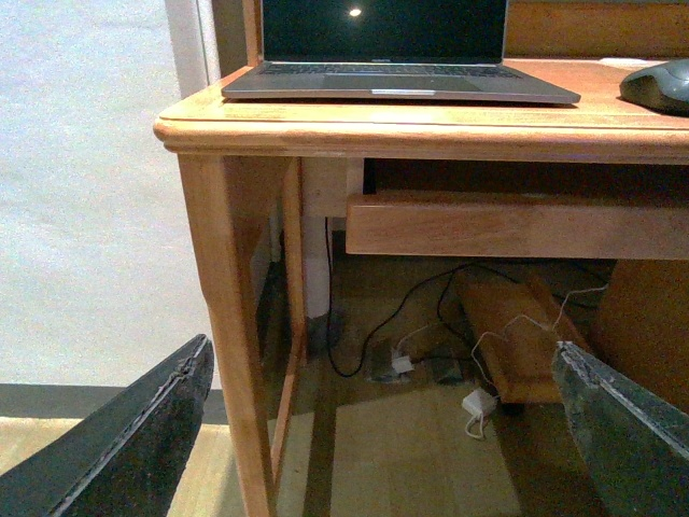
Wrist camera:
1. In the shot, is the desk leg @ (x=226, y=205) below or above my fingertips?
above
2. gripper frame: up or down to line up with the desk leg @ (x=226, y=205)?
down
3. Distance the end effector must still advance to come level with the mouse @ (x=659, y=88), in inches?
roughly 11.3 inches
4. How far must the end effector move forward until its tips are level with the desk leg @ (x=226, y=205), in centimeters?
roughly 24.4 centimeters
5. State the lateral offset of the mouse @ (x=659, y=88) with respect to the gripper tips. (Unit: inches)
right: 9.6 inches
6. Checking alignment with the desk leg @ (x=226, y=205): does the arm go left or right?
left
